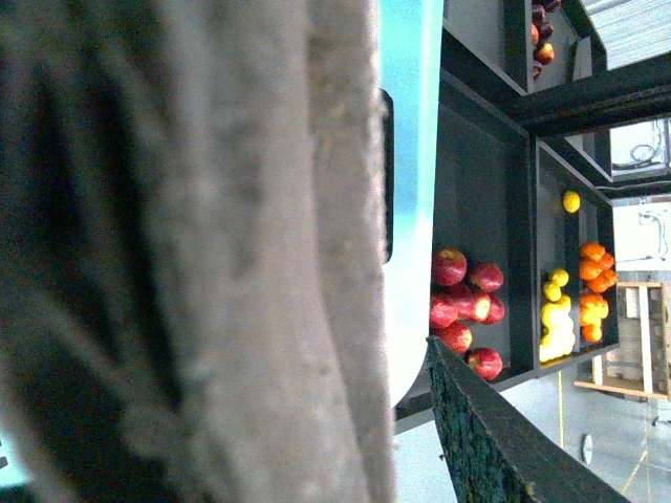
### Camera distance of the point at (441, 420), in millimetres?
89 millimetres

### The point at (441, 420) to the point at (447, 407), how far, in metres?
0.005 metres

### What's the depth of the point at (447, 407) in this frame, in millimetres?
86 millimetres

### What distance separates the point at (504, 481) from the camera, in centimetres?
6.5 centimetres

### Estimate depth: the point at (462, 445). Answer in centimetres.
7.9 centimetres

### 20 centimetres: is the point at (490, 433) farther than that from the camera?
No

